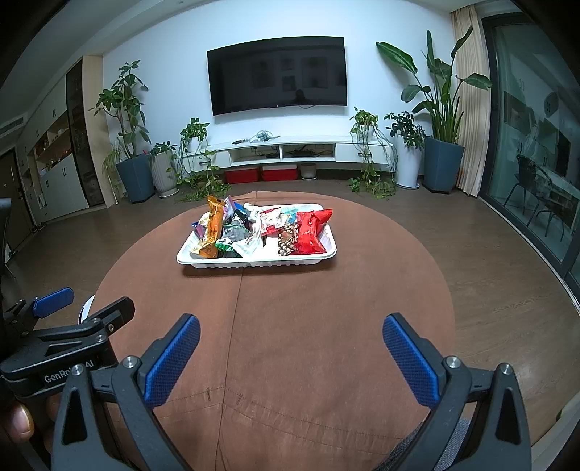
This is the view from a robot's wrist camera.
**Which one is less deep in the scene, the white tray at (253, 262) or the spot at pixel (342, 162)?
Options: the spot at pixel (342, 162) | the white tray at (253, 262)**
the white tray at (253, 262)

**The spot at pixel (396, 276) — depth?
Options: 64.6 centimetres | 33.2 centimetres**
33.2 centimetres

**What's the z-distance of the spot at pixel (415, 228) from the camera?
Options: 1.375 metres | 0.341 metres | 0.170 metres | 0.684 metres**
1.375 metres

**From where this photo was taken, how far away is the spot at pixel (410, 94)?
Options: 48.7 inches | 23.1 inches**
48.7 inches

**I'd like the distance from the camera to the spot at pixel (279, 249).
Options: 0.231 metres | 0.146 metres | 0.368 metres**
0.368 metres

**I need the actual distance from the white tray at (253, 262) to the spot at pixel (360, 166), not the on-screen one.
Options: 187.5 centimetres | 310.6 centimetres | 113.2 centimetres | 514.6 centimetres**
187.5 centimetres

